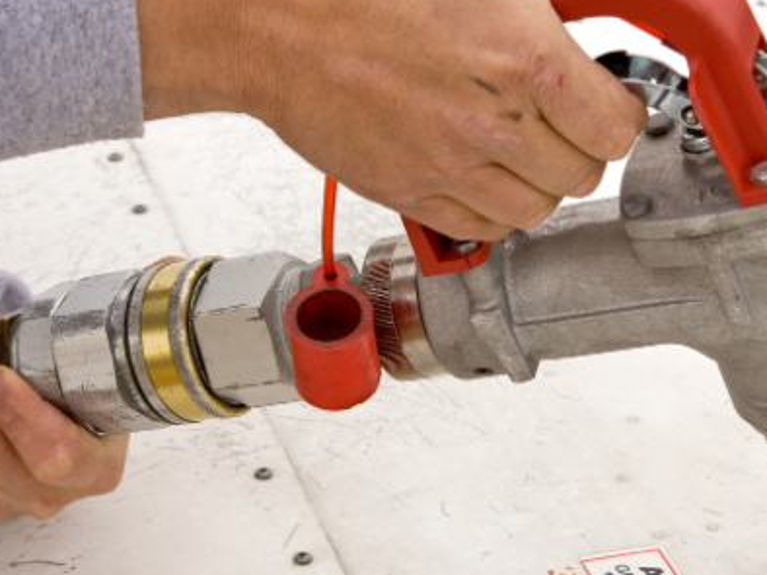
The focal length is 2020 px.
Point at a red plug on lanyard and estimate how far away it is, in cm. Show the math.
Position in the image: (333, 332)
Opposite edges: (326, 180), (337, 410)
Size in pixels = sqrt((337 - 326)**2 + (410 - 180)**2) = 230 px
Real size ~ 8.3 cm
Depth = focal length * real size / size in pixels = 2020 * 8.3 / 230 = 72.9 cm
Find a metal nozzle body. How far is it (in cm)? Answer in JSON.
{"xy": [528, 320], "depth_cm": 72.8}
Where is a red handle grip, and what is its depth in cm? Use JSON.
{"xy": [684, 28], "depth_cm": 65.7}
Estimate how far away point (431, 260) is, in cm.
71.2
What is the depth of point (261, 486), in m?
0.863
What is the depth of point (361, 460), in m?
0.884
